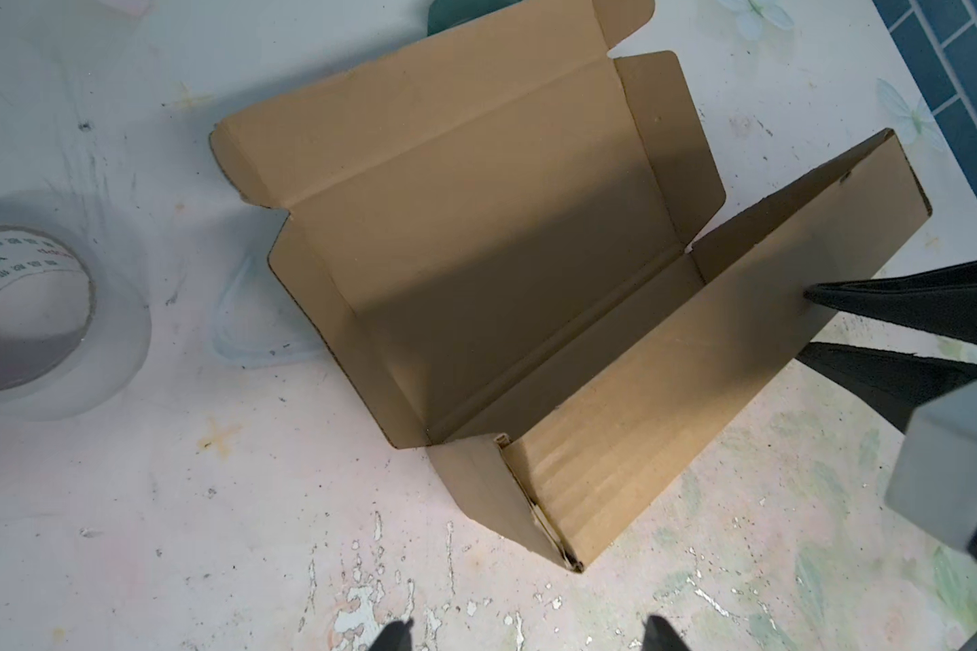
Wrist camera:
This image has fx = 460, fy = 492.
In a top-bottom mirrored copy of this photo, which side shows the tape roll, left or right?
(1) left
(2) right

1

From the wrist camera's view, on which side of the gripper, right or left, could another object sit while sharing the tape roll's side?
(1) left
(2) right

1

